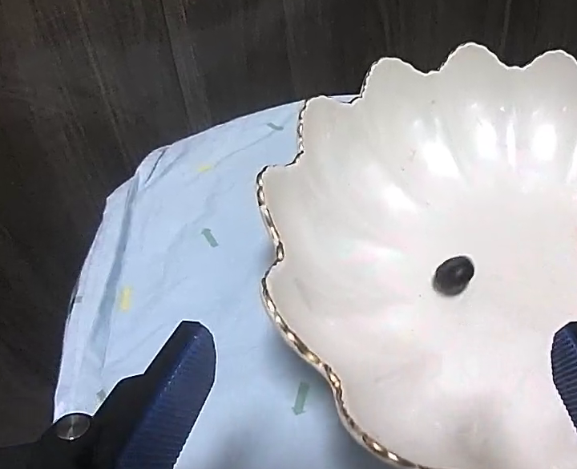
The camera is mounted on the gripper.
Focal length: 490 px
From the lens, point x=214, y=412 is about 0.215 m away.
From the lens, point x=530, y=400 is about 0.192 m away.
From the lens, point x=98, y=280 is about 0.269 m away.
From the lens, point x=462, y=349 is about 0.216 m away.
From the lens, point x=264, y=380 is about 0.224 m away.
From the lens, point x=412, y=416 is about 0.185 m away.
